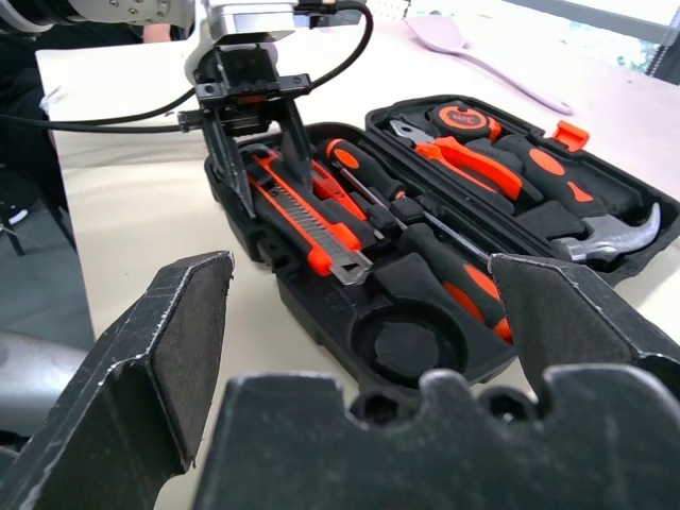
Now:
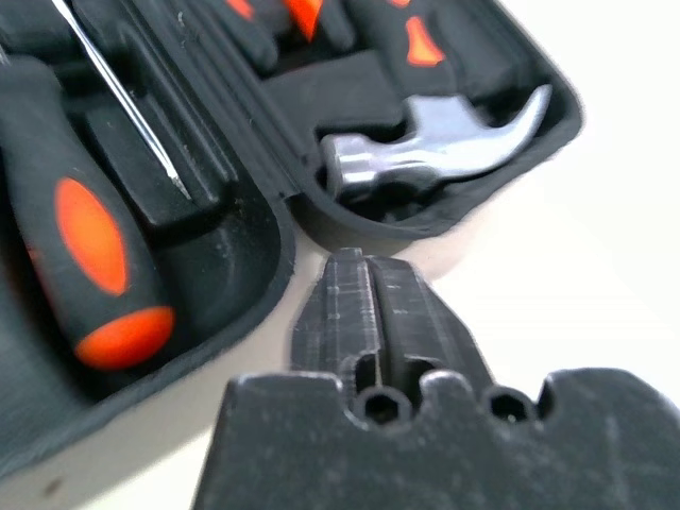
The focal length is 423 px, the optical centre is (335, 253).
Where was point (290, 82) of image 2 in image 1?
[527, 218]
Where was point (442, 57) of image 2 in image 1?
[592, 197]
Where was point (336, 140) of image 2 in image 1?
[561, 240]
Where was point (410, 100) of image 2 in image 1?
[584, 219]
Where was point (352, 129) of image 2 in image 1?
[563, 235]
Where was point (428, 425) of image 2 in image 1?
on the gripper
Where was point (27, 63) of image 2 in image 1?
[420, 225]
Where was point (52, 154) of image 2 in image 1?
[451, 256]
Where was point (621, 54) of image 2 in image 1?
out of view
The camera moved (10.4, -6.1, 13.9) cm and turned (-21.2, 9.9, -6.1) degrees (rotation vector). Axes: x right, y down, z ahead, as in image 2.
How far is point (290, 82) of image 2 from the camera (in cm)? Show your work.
Match in image 1: (527, 218)
Lens distortion: small
With the camera's turn undone = (527, 218) rotated by (21.2, -9.9, 6.1) degrees = (469, 74)
Disparity in x = 469 - 290 = 179 px
Pixels from centre = 469 - 335 = 134 px
Depth = (focal length * move right - pixels from centre * move ahead) / disparity = (423 * 10.4 - 134 * 13.9) / 179 = (4399.2 - 1862.6) / 179 = 2536.6 / 179 = 14.2 cm
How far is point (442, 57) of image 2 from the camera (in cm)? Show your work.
Match in image 1: (592, 197)
Lens distortion: small
With the camera's turn undone = (592, 197) rotated by (21.2, -9.9, 6.1) degrees = (535, 61)
Disparity in x = 535 - 442 = 93 px
Pixels from centre = 535 - 335 = 200 px
Depth = (focal length * move right - pixels from centre * move ahead) / disparity = (423 * 10.4 - 200 * 13.9) / 93 = (4399.2 - 2780) / 93 = 1619.2 / 93 = 17.4 cm
